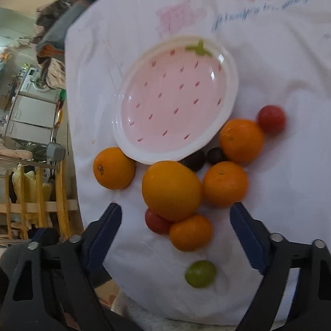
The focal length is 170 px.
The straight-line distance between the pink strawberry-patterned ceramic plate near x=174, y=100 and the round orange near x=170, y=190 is 0.138 meters.
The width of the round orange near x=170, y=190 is 0.059 meters.
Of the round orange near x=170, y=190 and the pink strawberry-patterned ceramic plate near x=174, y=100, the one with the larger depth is the pink strawberry-patterned ceramic plate.
